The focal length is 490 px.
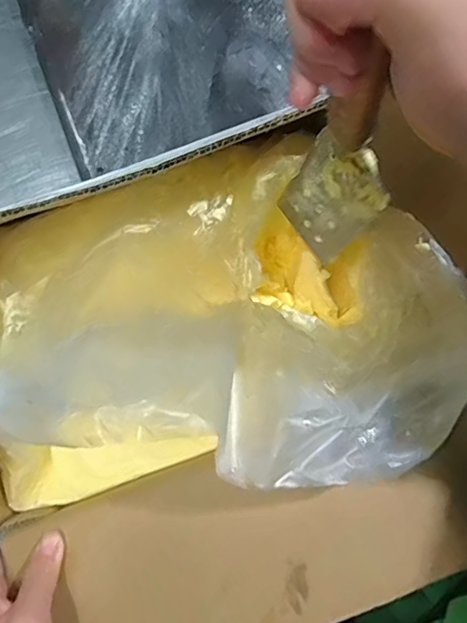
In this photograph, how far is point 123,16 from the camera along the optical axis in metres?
0.585

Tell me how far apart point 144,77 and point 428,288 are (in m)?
0.438

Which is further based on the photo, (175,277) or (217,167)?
(217,167)

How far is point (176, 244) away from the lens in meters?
0.364

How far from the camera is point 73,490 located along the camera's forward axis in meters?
0.428

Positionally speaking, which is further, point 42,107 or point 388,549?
point 42,107

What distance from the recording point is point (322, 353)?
13.12 inches

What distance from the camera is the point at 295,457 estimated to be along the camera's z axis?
31.0cm

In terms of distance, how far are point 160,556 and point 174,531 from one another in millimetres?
19

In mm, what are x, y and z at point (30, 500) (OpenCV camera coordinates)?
(-170, 154, 421)

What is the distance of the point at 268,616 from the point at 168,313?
229 millimetres

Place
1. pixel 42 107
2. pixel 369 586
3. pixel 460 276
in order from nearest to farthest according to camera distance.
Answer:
pixel 460 276 < pixel 369 586 < pixel 42 107

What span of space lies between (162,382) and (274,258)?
0.868 ft

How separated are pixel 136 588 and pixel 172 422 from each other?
19.5cm

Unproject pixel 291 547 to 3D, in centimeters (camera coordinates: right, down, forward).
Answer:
(4.1, 16.9, 38.6)

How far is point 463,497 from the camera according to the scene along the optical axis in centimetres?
39.2

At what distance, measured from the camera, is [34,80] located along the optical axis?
57.3cm

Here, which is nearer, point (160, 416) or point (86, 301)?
point (160, 416)

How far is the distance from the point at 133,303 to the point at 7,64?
0.455 meters

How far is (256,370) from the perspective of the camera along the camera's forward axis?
32.5 cm

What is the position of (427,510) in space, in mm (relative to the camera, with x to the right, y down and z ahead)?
(141, 143, 388)

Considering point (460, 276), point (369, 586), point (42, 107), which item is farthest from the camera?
point (42, 107)

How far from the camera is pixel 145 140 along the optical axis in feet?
1.885
